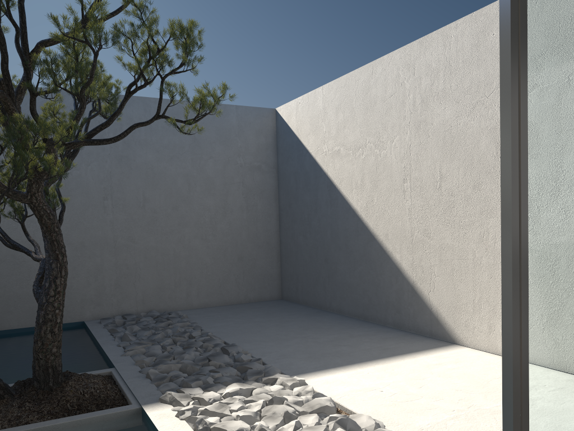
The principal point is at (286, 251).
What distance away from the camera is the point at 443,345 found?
432 centimetres

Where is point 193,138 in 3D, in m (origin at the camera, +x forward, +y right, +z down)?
(6.57, -1.24, -1.50)

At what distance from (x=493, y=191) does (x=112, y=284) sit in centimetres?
449

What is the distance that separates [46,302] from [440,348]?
3.07 m

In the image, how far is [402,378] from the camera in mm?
3452

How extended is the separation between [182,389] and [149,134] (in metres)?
4.03

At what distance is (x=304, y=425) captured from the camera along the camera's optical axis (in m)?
2.67

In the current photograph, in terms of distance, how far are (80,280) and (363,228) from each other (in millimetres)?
3425

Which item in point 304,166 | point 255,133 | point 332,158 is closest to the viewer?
point 332,158

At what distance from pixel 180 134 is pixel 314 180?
1.87 metres

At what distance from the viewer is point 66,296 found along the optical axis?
591cm

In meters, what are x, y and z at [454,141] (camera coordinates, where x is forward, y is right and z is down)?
(4.25, 1.43, -0.94)

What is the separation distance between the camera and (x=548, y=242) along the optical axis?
0.89 metres

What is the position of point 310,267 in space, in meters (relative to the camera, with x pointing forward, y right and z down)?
(6.48, 0.31, 0.22)

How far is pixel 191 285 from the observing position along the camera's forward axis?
6.63 metres

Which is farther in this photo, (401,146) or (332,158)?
(332,158)

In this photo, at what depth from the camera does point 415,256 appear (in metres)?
4.75

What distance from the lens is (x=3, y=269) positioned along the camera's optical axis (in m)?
5.59

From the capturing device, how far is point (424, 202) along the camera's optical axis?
461 cm

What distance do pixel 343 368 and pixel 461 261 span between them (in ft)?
4.69

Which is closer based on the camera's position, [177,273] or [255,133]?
[177,273]

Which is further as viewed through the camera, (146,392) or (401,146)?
(401,146)

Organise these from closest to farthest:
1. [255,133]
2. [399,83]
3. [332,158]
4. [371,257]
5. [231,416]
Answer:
[231,416] < [399,83] < [371,257] < [332,158] < [255,133]
